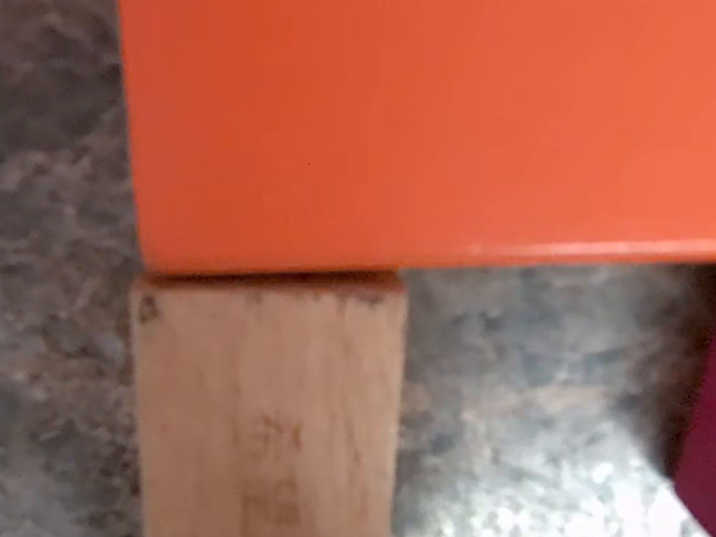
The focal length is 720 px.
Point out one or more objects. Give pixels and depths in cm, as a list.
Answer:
- tan block (269, 513): 6.9 cm
- orange block (507, 60): 5.9 cm

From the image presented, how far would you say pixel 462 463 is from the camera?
8.6 centimetres

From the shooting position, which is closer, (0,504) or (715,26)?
(715,26)

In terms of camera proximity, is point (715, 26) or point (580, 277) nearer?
point (715, 26)

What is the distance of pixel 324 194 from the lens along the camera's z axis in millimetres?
61

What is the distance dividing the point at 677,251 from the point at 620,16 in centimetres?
1.9

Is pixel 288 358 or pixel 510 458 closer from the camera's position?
pixel 288 358

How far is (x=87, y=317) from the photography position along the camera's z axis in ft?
0.251

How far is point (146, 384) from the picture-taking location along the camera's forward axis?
2.51 inches

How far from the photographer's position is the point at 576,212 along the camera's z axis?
2.51 inches

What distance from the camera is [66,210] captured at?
0.073 meters

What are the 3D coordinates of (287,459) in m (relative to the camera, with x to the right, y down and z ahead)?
(-0.007, 0.017, 0.067)

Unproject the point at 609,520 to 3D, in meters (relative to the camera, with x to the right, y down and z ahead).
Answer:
(0.029, 0.028, 0.090)

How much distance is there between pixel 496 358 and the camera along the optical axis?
0.270ft

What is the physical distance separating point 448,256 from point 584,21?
20mm

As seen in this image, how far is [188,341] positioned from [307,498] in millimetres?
19

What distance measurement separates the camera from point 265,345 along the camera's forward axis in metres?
0.064
